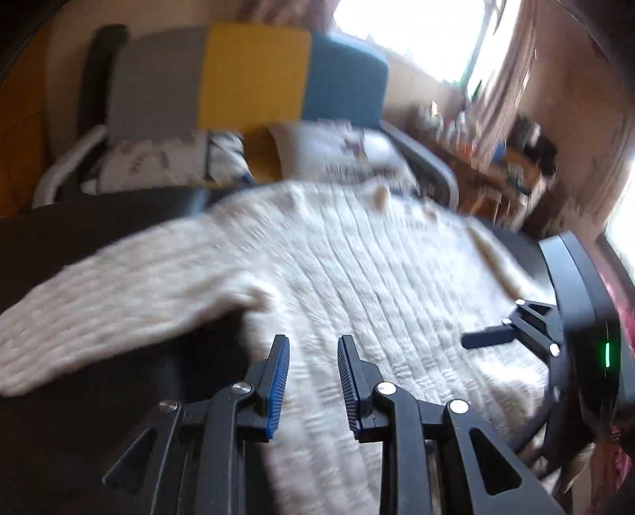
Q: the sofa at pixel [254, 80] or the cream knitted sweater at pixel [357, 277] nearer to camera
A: the cream knitted sweater
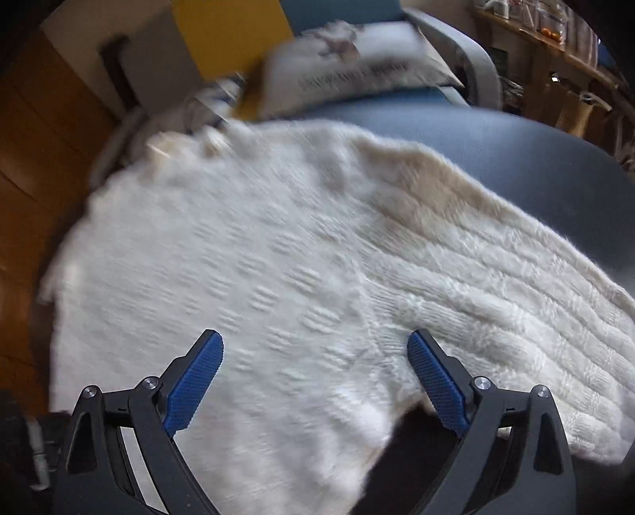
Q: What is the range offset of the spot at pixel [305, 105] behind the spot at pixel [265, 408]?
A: about 0.439m
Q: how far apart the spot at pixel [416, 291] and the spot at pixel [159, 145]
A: about 0.324m
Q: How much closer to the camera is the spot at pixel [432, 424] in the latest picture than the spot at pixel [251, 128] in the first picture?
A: 0.669m
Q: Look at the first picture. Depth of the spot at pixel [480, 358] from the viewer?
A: about 0.171m
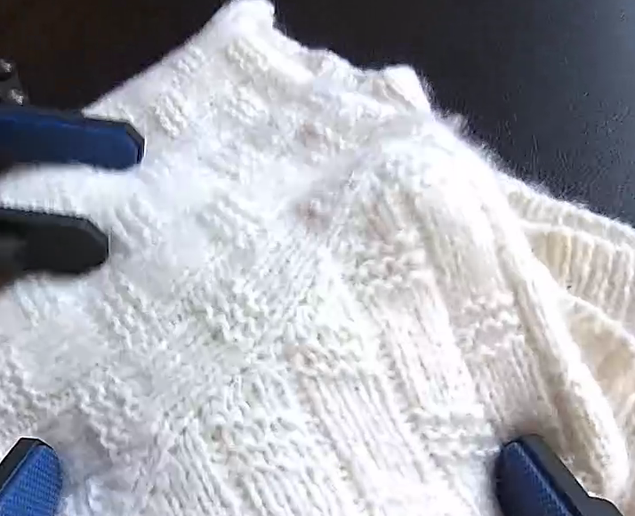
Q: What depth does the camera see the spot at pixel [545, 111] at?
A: about 0.235m
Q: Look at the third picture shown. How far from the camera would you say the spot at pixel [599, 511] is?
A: about 0.082m
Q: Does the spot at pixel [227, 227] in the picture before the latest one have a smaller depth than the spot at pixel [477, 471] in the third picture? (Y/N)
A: N
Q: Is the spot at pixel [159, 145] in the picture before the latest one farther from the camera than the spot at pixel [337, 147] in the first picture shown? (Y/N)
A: N
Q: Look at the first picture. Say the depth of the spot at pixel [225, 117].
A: about 0.698m
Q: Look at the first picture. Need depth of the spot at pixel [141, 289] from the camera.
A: about 0.143m
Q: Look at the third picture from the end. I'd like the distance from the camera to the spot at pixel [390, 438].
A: about 0.057m
